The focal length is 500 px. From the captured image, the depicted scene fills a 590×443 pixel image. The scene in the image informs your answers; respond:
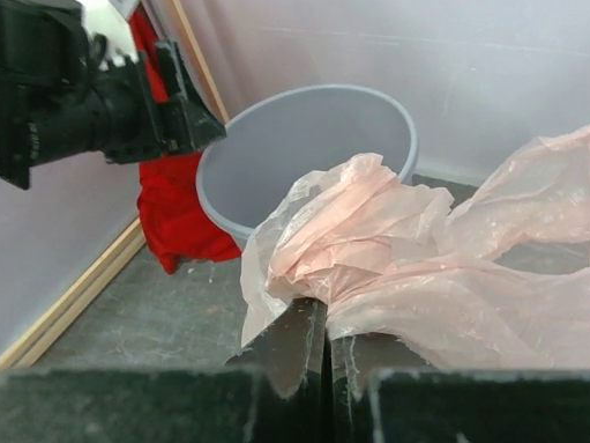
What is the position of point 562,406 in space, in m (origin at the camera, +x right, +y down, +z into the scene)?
(0.017, 0.012, 0.031)

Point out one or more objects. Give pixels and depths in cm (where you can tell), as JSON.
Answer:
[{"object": "bin", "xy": [286, 162], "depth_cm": 66.3}, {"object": "bag", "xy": [540, 279]}]

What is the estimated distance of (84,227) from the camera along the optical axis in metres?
0.962

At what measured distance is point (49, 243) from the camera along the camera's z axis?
0.910 metres

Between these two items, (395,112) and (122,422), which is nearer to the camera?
(122,422)

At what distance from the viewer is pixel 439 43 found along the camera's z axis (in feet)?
2.273

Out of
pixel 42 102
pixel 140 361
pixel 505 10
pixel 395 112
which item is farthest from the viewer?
pixel 140 361

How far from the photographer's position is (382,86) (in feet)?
2.624

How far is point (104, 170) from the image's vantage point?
96.2 centimetres

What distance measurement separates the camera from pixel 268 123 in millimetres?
629

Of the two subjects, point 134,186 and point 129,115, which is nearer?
point 129,115

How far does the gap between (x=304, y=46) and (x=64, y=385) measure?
85.5cm

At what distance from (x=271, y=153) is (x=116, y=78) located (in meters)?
0.254

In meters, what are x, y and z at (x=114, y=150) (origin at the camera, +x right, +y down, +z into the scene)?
(-0.159, -0.063, 0.458)

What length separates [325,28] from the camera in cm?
78.2

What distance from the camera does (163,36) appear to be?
861mm

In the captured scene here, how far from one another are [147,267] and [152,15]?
0.419 metres

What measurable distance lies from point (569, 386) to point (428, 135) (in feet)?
2.718
